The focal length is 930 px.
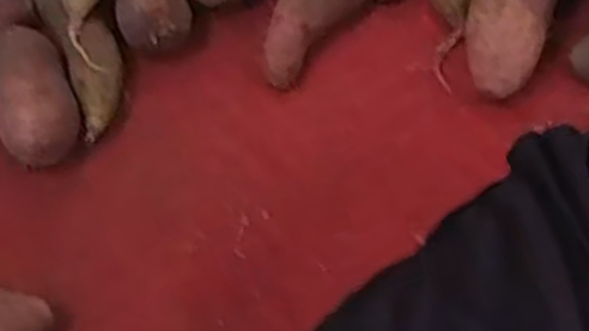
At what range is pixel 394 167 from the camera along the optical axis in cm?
81.5

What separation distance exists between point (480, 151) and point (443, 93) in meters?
0.069

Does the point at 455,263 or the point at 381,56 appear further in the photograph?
the point at 381,56

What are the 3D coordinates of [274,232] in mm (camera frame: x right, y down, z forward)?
(-17, 56, 777)

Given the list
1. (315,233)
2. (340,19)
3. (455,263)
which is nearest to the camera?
(455,263)

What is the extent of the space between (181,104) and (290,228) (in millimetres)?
155

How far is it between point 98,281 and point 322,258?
188 mm

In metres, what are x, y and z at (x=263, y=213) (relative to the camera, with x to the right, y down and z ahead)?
(-0.026, 0.041, 0.785)

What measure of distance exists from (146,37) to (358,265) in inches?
10.85

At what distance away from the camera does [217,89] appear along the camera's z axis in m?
0.847

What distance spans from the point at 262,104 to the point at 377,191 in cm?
13.5

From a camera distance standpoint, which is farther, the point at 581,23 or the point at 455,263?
the point at 581,23

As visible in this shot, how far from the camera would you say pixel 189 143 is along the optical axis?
2.692 ft

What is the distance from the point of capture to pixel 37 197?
78.0 centimetres

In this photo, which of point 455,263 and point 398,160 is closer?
point 455,263

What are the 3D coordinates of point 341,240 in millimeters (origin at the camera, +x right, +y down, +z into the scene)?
(40, 63, 778)

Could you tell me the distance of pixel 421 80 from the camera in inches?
34.54

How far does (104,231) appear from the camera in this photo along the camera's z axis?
77.8 cm

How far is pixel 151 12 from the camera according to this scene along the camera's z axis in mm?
814

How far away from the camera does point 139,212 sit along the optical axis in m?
0.789

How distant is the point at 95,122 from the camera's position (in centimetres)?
80.6

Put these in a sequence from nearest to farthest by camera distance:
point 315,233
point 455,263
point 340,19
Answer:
point 455,263 → point 315,233 → point 340,19

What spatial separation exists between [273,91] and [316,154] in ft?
0.245
